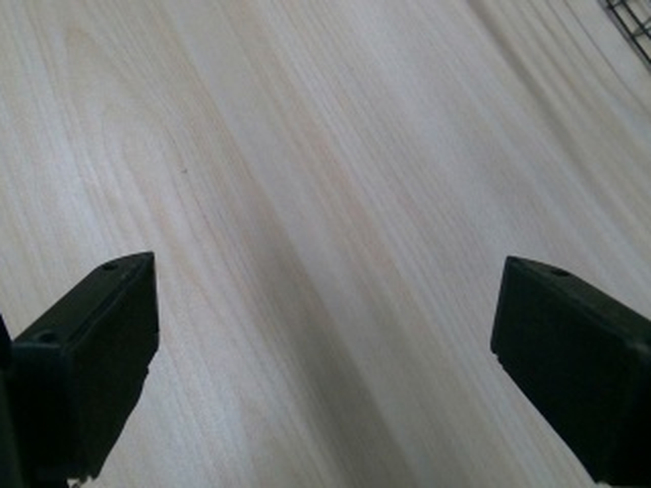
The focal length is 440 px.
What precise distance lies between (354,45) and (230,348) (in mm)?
118

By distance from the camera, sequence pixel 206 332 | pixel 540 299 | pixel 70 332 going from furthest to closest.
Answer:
pixel 206 332, pixel 540 299, pixel 70 332

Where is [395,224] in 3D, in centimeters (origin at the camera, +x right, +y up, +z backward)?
(2.4, 0.7, -15.6)

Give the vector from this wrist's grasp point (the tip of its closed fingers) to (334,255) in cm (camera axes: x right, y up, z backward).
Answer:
(0.5, 0.3, -4.1)

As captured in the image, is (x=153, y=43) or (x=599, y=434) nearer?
(x=599, y=434)

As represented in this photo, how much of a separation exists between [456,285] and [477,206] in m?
0.028

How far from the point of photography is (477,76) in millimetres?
163

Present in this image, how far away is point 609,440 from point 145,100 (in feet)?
0.542

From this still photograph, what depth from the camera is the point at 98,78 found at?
0.162m

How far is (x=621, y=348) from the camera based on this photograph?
68mm

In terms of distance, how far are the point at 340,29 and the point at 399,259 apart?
0.288 ft

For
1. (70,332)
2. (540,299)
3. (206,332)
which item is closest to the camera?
(70,332)

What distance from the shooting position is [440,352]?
151mm

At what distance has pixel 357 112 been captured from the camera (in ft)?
0.528

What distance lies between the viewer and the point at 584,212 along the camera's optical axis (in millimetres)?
158

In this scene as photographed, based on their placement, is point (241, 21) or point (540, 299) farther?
point (241, 21)

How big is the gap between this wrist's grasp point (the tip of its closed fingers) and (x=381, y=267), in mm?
46

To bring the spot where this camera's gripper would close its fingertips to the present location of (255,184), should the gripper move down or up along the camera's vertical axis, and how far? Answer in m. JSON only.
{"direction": "up", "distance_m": 0.028}

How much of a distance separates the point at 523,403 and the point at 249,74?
148 millimetres

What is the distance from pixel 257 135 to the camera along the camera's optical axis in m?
0.159

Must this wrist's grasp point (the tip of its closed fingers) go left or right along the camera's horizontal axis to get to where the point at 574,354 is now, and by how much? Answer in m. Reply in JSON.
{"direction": "right", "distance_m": 0.044}

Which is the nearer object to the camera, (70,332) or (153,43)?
(70,332)

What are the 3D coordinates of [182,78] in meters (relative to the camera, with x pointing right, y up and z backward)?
(-0.054, 0.063, -0.162)

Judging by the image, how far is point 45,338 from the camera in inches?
2.35

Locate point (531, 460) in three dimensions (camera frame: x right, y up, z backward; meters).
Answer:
(0.065, -0.069, -0.147)

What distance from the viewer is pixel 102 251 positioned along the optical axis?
0.501 ft

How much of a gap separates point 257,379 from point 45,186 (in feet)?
0.349
